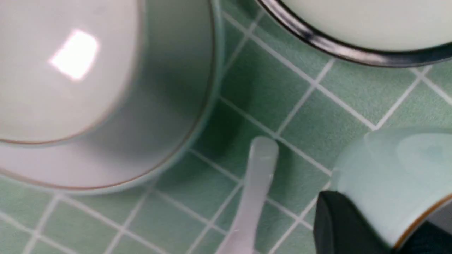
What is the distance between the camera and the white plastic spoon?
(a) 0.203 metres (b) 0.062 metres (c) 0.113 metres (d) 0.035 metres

a

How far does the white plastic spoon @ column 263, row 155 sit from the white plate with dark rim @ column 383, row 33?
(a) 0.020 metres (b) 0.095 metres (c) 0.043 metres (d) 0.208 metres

b

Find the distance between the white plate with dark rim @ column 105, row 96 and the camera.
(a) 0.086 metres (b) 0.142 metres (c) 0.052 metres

b

